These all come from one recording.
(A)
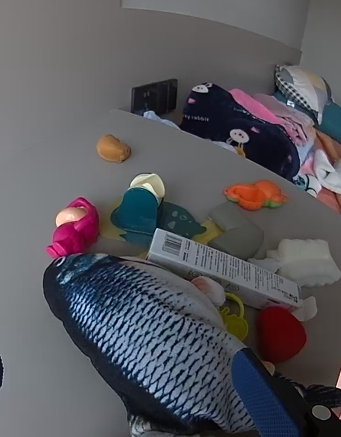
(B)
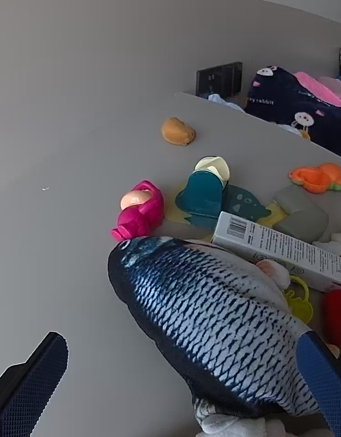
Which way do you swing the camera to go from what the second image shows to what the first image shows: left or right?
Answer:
right
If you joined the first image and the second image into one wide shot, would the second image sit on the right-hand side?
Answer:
no
